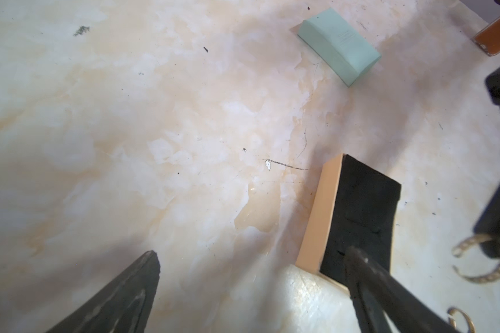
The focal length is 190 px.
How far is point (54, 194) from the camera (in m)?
0.112
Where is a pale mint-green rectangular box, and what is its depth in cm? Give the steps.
Pixel: (339, 45)
Endpoints: (311, 17), (365, 72)
Apparent size = √((365 - 311)² + (72 - 17)²) = 77 px
Real size ≈ 7.9 cm
Depth = focal length × real size / apparent size = 190 × 7.9 / 77 = 19.5 cm
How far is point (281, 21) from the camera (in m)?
0.222
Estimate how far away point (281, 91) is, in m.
0.183
